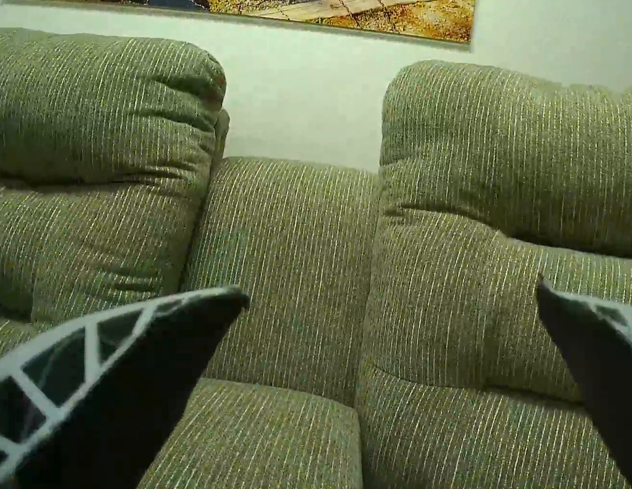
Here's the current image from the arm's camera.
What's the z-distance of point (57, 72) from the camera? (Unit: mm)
689 mm

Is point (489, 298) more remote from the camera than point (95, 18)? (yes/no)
No

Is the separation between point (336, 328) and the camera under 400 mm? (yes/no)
No

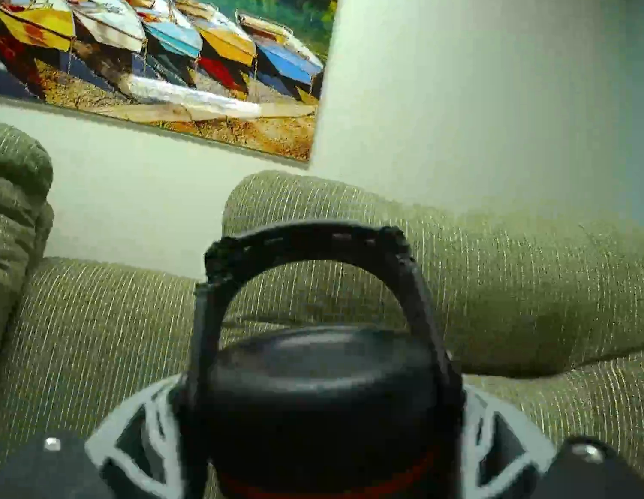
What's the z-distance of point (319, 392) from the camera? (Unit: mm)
77 mm

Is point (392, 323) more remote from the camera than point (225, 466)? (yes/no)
Yes

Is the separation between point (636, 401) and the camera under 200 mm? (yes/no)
No

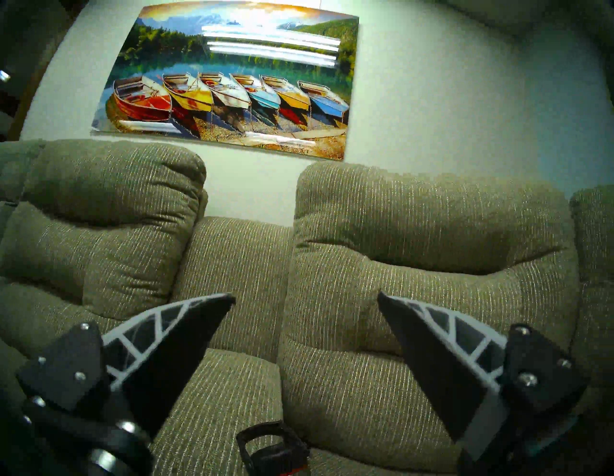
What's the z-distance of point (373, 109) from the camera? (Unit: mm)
1000 mm

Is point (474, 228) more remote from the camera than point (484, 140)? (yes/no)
No

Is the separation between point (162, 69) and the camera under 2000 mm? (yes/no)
Yes

